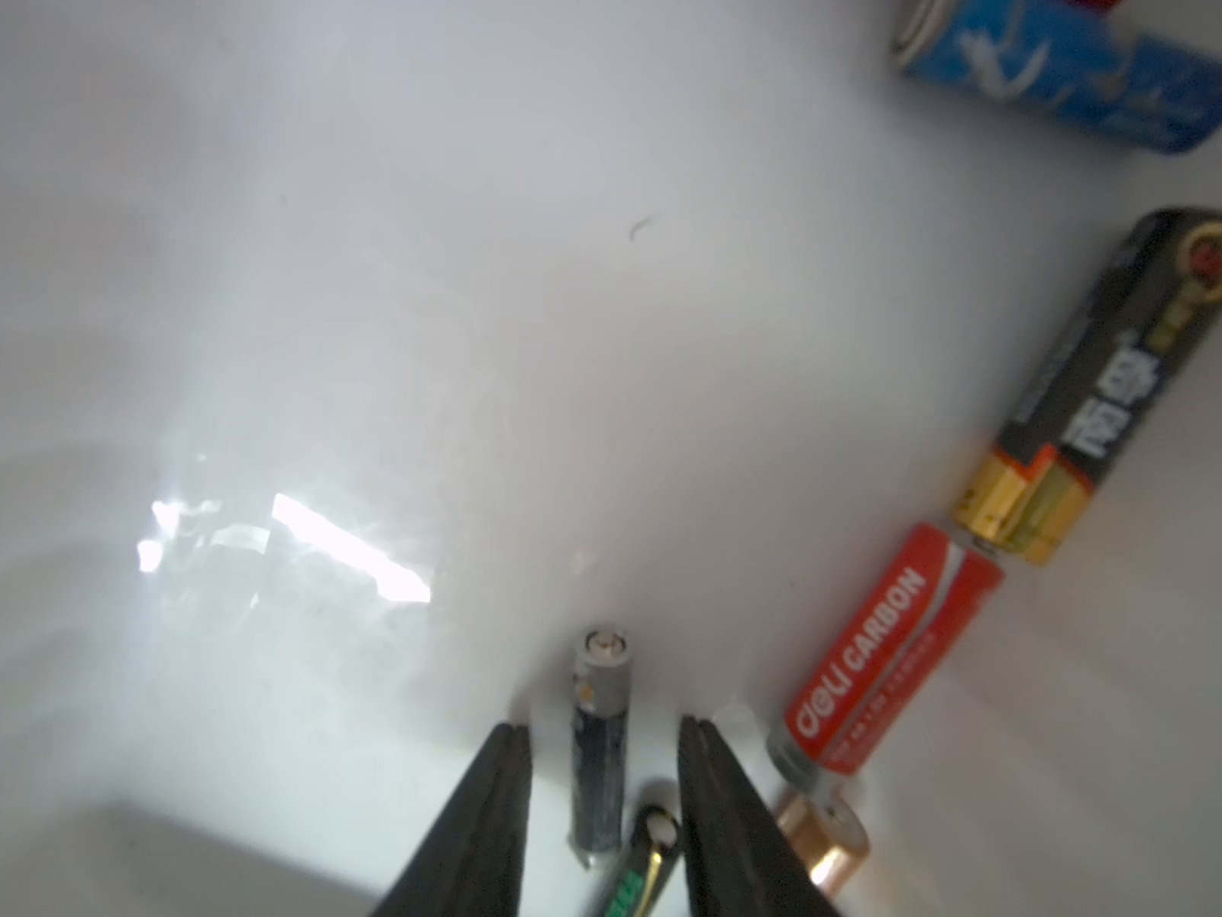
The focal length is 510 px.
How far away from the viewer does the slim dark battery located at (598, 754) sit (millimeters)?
About 90 mm.
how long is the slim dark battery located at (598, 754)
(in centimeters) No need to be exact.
About 5 cm.
